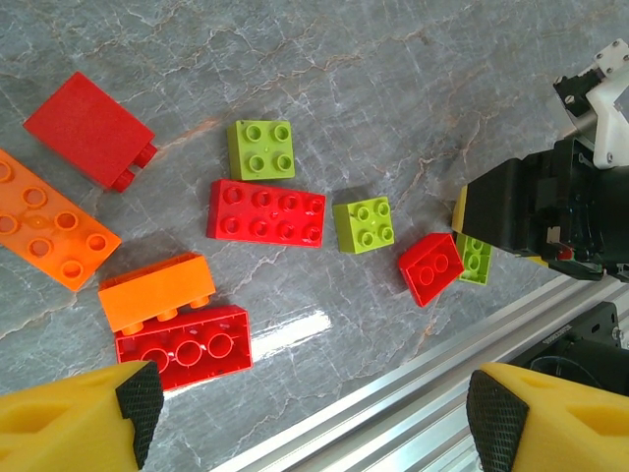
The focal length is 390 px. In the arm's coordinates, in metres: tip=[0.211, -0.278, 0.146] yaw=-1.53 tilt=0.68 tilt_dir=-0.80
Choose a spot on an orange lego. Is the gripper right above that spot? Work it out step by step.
Orange lego: at (46, 230)
Spot straight below the gripper: (202, 306)
Gap right in the image ≈ -0.065 m
Gap up in the image ≈ 0.038 m
Image right, in the arm's axes = (cos(yaw), sin(yaw)) = (cos(-1.53), sin(-1.53)) = (0.041, -0.999)
Image up, in the arm's axes = (-sin(yaw), cos(yaw)) = (0.999, 0.041)
Move = gap right × image right + gap up × image up = -0.065 × (0.041, -0.999) + 0.038 × (0.999, 0.041) = (0.035, 0.066) m
Target = tip + move = (0.211, -0.278) + (0.035, 0.066) = (0.246, -0.212) m
Length of the move = √(0.035² + 0.066²) = 0.075 m
Lined up (within 0.02 m)? 0.075 ≥ 0.02, so no
